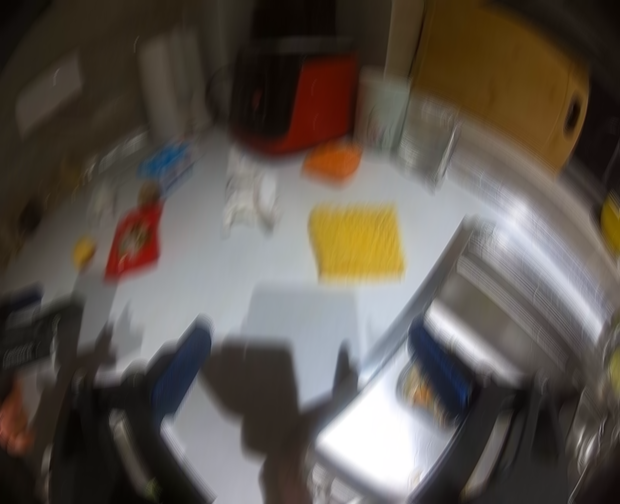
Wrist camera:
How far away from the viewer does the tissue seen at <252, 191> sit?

284mm.

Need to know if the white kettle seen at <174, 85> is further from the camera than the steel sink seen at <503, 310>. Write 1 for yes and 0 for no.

1

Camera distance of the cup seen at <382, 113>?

310mm.

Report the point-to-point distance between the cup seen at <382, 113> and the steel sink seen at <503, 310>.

329mm.

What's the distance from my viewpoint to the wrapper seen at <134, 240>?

247mm.

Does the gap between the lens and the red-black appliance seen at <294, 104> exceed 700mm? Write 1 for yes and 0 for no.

0

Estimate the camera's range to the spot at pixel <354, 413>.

157mm.

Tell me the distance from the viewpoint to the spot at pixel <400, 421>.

151mm.

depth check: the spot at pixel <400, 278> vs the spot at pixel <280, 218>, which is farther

The spot at pixel <280, 218>.

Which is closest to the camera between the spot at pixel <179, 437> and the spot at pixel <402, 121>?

The spot at pixel <179, 437>.

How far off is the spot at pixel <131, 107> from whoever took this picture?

386mm.

